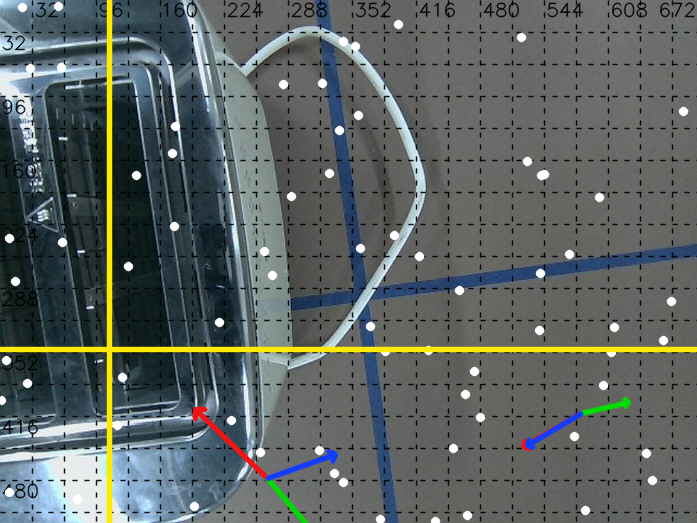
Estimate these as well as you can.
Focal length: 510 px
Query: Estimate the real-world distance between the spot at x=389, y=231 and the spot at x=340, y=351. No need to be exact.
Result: The spot at x=389, y=231 and the spot at x=340, y=351 sit about 10cm from each other.
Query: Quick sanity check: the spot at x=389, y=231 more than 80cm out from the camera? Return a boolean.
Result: false
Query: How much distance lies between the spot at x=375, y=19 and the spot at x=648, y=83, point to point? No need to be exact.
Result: The vector from the spot at x=375, y=19 to the spot at x=648, y=83 has a length of 22cm.
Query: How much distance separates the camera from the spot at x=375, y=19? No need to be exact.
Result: The image puts the spot at x=375, y=19 at a depth of 38cm.
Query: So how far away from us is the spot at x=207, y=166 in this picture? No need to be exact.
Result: The spot at x=207, y=166 sits 19cm from the camera.
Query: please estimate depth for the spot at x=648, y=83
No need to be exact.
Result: Seen from the camera, the spot at x=648, y=83 lies at a depth of 39cm.
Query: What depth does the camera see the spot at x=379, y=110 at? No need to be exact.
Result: The spot at x=379, y=110 sits 39cm from the camera.
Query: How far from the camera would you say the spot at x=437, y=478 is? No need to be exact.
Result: The camera sees the spot at x=437, y=478 at a depth of 41cm.
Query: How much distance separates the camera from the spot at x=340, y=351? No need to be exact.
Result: The spot at x=340, y=351 is at a depth of 40cm.
